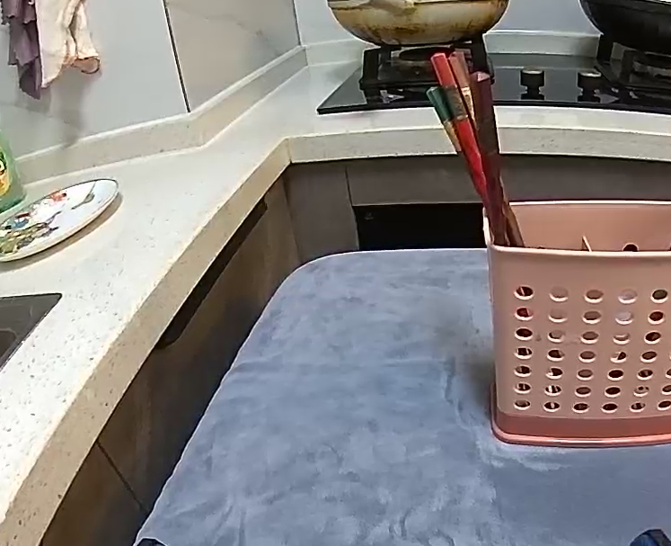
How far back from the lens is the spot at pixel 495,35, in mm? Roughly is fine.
1130 millimeters.
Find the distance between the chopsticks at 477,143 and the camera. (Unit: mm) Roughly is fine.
295 millimeters.
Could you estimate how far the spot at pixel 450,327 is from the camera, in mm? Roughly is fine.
453 millimeters.
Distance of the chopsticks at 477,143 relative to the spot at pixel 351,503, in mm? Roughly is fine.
227 millimeters.
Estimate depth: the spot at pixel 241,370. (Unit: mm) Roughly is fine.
459 millimeters.
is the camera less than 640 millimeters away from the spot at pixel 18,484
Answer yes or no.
Yes.
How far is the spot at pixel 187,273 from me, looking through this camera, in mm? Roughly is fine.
519 millimeters.
